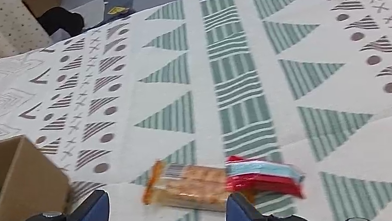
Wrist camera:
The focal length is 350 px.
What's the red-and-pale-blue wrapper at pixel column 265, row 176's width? 27 mm
